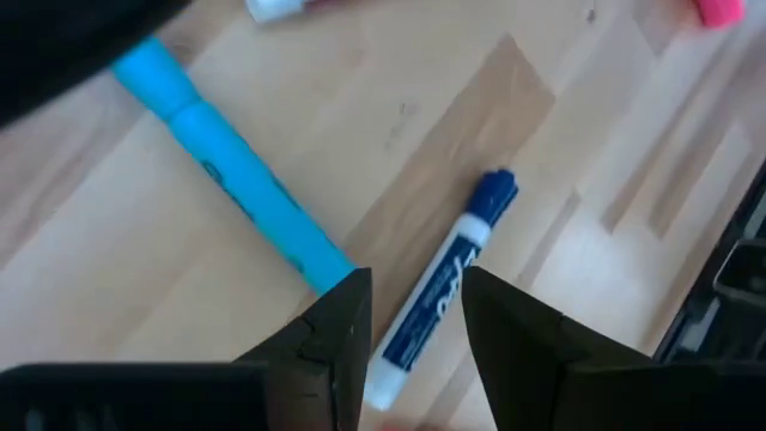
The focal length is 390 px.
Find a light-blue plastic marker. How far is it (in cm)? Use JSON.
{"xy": [150, 73], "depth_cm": 11.9}
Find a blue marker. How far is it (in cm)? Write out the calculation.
Position in the image: (419, 317)
Endpoints: (368, 404), (505, 170)
Span in the image = √((505 − 368)² + (404 − 170)²) = 271 px
True span ≈ 12.0 cm
Depth = focal length × true span ÷ span in the image = 390 × 12.0 ÷ 271 = 17.3 cm
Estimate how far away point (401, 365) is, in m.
0.163
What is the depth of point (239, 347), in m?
0.153
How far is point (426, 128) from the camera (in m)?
0.174
